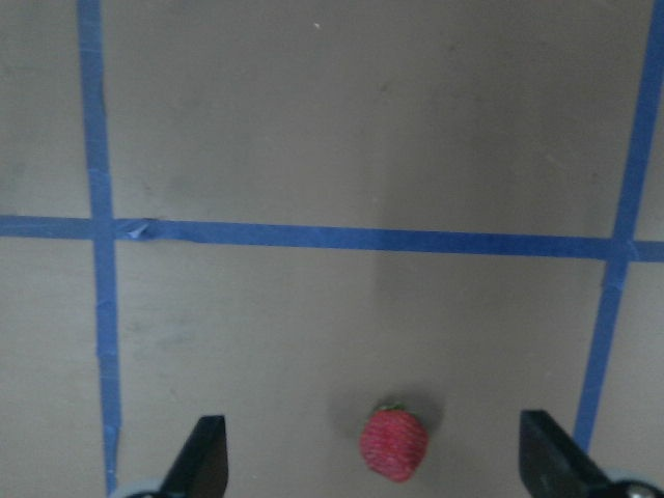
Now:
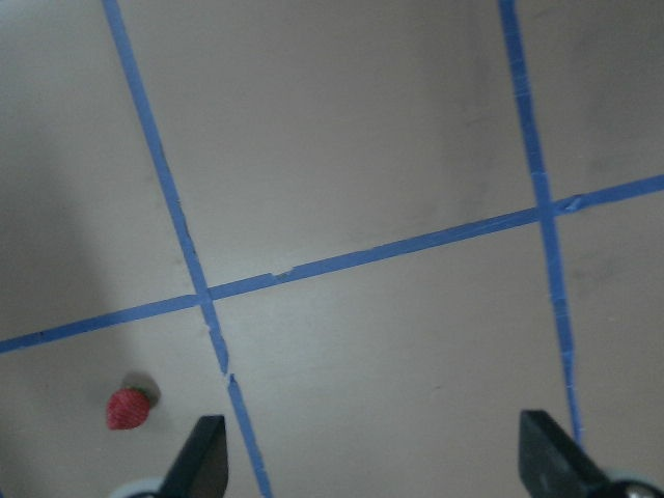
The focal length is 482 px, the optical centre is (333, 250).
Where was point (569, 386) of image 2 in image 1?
[110, 469]
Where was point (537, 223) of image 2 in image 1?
[89, 242]
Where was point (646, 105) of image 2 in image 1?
[258, 120]
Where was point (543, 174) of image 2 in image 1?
[104, 175]
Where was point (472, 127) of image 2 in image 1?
[11, 74]
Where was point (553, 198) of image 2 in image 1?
[115, 214]
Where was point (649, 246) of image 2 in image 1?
[235, 315]
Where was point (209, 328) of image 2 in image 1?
out of view
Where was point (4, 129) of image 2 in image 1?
out of view
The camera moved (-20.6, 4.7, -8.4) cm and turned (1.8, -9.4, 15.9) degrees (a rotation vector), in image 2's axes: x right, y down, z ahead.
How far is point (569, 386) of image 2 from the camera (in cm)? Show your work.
Match in image 1: (110, 469)
Lens distortion: small
With the camera's turn undone = (110, 469) rotated by (-1.8, 9.4, -15.9) degrees = (263, 517)
Disparity in x = 263 - 569 = -306 px
Pixels from centre = 263 - 333 = -70 px
Depth = (focal length * move right - pixels from centre * move ahead) / disparity = (482 * (-20.6) - (-70) * (-8.4)) / (-306) = (-9929.2 - 588) / (-306) = -10517.2 / (-306) = 34.4 cm
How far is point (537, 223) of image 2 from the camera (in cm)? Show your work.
Match in image 1: (89, 242)
Lens distortion: small
With the camera's turn undone = (89, 242) rotated by (-1.8, 9.4, -15.9) degrees = (189, 310)
Disparity in x = 189 - 537 = -348 px
Pixels from centre = 189 - 333 = -144 px
Depth = (focal length * move right - pixels from centre * move ahead) / disparity = (482 * (-20.6) - (-144) * (-8.4)) / (-348) = (-9929.2 - 1209.6) / (-348) = -11138.8 / (-348) = 32.0 cm
